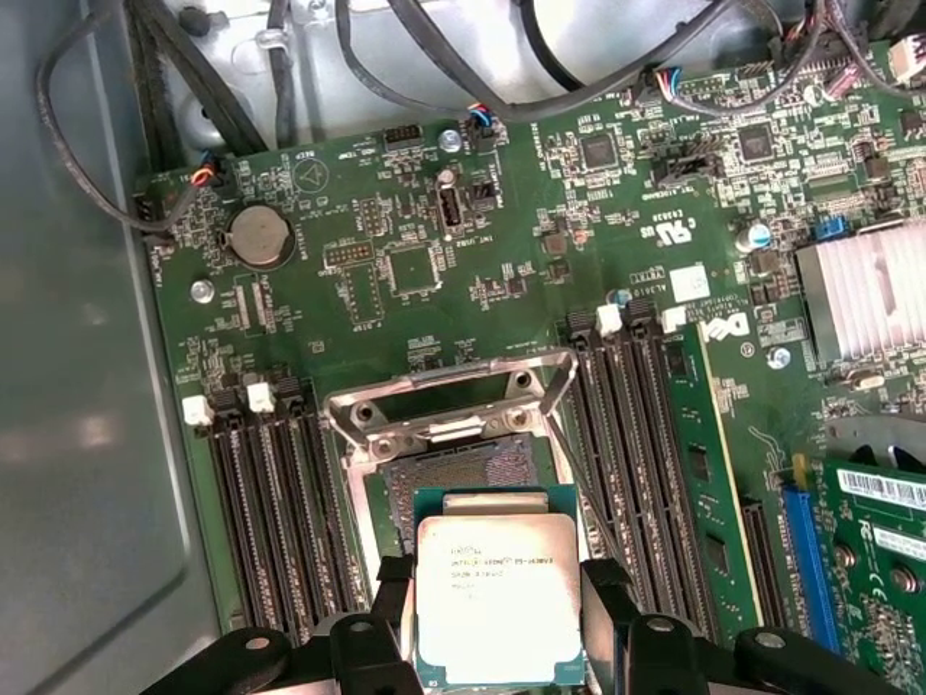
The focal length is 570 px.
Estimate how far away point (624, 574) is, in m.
0.133
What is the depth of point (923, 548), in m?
0.149
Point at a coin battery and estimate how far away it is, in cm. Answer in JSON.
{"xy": [262, 235], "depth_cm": 19.3}
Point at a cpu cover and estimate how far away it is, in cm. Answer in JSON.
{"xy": [442, 390], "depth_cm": 19.9}
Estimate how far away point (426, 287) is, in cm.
20.0
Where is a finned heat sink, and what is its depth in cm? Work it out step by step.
Pixel: (868, 298)
Opposite edges: (860, 235), (884, 352)
Span in pixels = √((884 − 860)² + (352 − 235)²) = 119 px
True span ≈ 4.1 cm
Distance from the camera = focal length × true span ÷ span in pixels = 570 × 4.1 ÷ 119 = 19.6 cm
